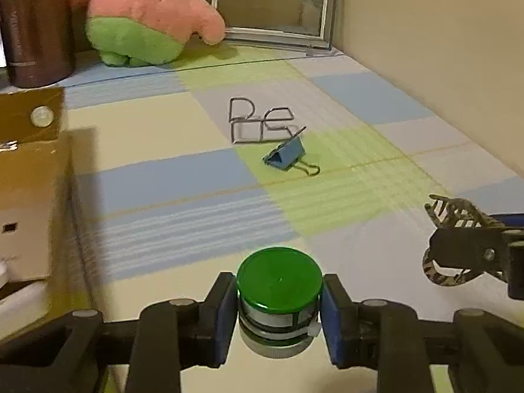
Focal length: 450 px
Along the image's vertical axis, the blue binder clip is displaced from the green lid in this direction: up.
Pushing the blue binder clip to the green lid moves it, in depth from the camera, closer
